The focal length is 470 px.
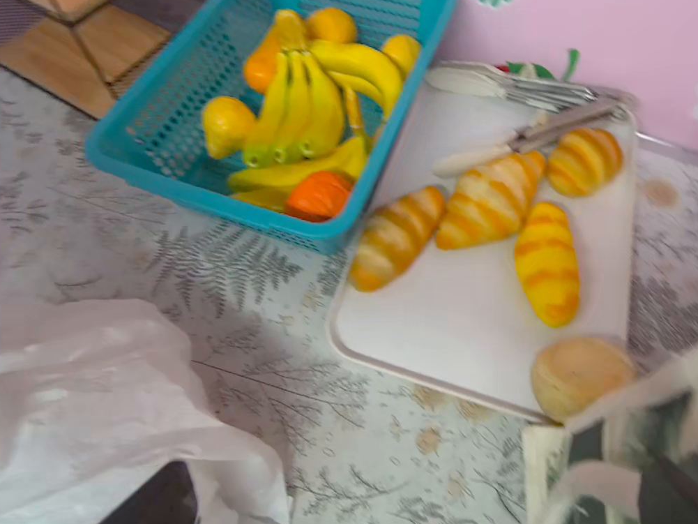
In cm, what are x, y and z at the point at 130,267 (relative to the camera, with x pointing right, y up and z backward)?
(-21.5, -0.2, -51.5)

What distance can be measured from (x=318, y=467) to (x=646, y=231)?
1.276 feet

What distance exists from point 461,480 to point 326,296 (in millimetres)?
195

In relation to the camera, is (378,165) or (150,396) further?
(378,165)

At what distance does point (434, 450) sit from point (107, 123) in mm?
401

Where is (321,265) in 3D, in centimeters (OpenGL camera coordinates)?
(-2.4, -0.1, -48.9)

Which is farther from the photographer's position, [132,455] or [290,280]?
[290,280]

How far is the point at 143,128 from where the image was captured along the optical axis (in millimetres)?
491

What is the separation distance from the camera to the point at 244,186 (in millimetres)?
501

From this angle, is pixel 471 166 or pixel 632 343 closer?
pixel 632 343

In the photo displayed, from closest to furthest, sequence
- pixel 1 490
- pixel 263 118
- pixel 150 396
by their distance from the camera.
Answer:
pixel 1 490 < pixel 150 396 < pixel 263 118

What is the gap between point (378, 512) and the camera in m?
0.384

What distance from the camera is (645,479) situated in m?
0.089

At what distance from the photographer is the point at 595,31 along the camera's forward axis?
0.474 meters

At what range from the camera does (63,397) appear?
0.300 meters

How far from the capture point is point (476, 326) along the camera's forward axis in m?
0.435

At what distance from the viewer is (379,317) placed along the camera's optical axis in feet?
1.481

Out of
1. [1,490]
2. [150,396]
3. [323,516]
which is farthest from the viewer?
[323,516]

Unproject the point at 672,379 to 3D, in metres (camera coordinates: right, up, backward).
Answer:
(0.141, -0.048, -0.190)

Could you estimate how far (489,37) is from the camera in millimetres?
551

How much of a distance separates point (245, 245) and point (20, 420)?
0.256 m

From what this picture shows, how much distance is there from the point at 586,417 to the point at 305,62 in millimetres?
454

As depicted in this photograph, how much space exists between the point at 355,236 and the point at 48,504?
1.012 ft
